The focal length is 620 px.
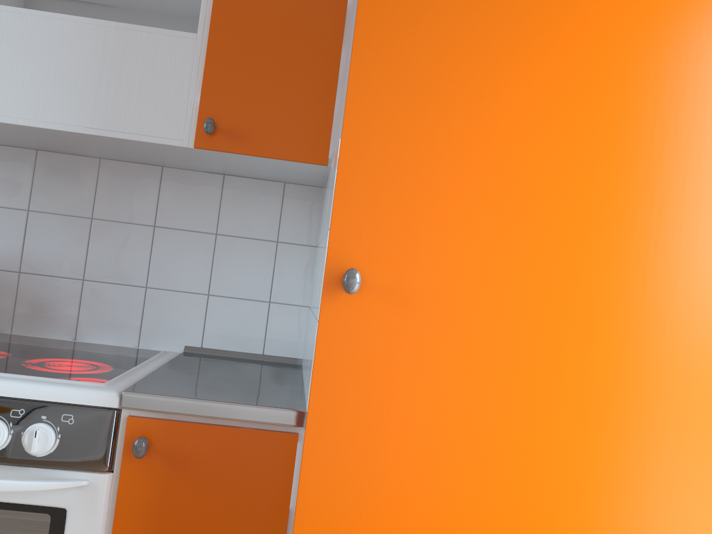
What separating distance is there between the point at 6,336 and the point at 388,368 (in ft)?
4.16

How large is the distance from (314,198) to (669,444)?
121 centimetres

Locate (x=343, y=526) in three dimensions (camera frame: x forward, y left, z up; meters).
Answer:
(0.96, -0.01, -0.41)

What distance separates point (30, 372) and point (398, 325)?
2.62 ft

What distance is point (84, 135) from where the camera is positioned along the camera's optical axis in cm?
155

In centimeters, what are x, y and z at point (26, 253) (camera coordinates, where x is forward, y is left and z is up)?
(184, 93, 2)

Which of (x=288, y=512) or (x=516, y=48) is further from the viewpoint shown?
(x=288, y=512)

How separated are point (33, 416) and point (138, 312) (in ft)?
2.29

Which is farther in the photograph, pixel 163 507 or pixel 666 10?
pixel 163 507

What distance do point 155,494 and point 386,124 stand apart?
82 cm

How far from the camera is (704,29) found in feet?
3.22

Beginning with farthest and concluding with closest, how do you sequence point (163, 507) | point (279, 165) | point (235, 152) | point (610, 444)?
1. point (279, 165)
2. point (235, 152)
3. point (163, 507)
4. point (610, 444)

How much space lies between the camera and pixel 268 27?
5.09 feet

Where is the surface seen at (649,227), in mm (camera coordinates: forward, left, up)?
(970, -492, 51)

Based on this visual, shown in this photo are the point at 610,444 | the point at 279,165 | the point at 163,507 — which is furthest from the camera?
the point at 279,165

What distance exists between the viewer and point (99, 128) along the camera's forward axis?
60.0 inches

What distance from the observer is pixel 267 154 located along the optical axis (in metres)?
1.54

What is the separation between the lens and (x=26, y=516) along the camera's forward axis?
1177mm

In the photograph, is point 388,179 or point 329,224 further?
point 329,224

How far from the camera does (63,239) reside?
1848 mm

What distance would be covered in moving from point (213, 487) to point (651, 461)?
78 centimetres

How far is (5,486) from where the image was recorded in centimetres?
113

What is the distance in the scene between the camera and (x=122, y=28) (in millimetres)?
1536
